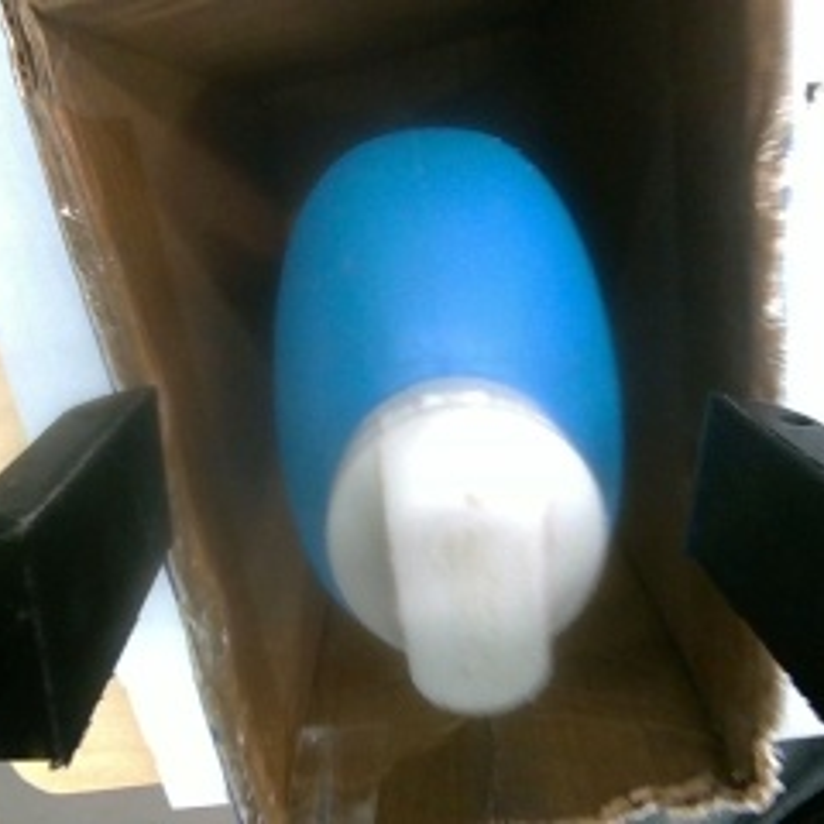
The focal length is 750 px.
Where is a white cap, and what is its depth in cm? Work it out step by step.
Position in the image: (468, 506)
Opposite edges: (368, 417), (552, 635)
Span in pixels = √((552 − 368)² + (635 − 417)²) = 285 px
True span ≈ 3.1 cm
Distance from the camera = focal length × true span ÷ span in pixels = 750 × 3.1 ÷ 285 = 8.2 cm
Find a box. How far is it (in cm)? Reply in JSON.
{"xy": [200, 101], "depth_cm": 17.1}
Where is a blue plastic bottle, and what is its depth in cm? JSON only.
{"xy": [448, 365], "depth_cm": 9.5}
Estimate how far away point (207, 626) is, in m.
0.129
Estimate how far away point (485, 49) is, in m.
0.239
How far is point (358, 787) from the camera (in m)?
0.149
